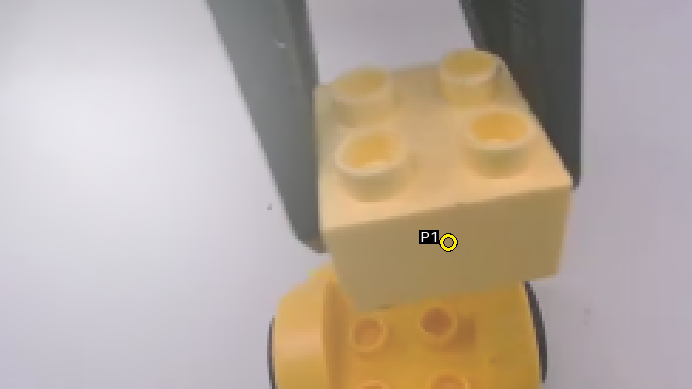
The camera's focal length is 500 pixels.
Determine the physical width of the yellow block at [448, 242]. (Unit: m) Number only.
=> 0.032
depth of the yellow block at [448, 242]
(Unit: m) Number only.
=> 0.065
